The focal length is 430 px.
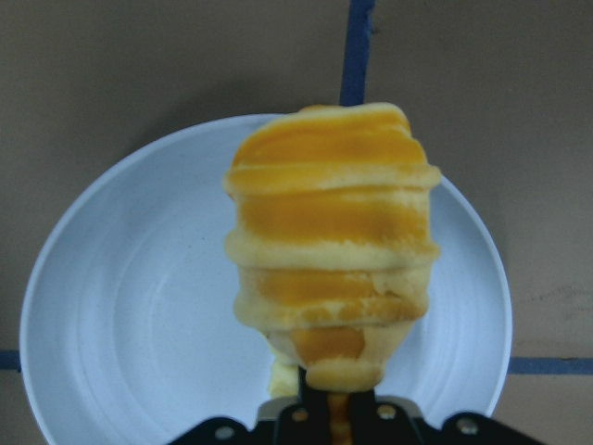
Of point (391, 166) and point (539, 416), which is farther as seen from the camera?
point (539, 416)

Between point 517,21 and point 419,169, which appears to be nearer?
point 419,169

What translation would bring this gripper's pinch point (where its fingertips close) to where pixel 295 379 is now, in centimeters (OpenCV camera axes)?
(-1.3, -0.9, -2.7)

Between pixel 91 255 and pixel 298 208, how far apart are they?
0.330ft

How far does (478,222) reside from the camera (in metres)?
0.169

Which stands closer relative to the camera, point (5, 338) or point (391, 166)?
point (391, 166)

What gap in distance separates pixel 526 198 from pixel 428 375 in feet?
0.308

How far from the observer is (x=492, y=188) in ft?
0.635

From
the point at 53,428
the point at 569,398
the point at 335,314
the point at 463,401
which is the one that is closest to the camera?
the point at 335,314

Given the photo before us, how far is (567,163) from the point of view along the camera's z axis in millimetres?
194

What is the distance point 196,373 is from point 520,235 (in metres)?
0.163

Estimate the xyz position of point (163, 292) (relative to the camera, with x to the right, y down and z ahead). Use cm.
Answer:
(-5.9, 3.0, 18.8)

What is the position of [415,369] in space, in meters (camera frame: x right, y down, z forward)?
(0.056, 0.070, 0.206)

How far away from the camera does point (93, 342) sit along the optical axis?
0.185 m

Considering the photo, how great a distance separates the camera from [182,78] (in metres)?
0.170

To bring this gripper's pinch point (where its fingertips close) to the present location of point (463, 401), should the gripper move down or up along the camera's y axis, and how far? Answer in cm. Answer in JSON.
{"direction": "down", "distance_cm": 2.4}

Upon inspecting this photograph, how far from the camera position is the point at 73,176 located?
17.6 centimetres

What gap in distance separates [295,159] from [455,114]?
0.096 metres

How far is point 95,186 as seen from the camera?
0.152m

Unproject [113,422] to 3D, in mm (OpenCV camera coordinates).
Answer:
(-83, 90, 193)

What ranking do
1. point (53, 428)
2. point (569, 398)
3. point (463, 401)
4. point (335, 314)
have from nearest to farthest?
point (335, 314)
point (53, 428)
point (463, 401)
point (569, 398)

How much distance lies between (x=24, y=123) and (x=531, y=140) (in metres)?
0.211

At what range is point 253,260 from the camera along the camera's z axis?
4.75 inches

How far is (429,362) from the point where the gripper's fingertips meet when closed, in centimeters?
6.7

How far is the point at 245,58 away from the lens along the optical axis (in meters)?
0.170

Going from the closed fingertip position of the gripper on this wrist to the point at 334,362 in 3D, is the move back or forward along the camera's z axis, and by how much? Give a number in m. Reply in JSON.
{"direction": "back", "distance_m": 0.043}
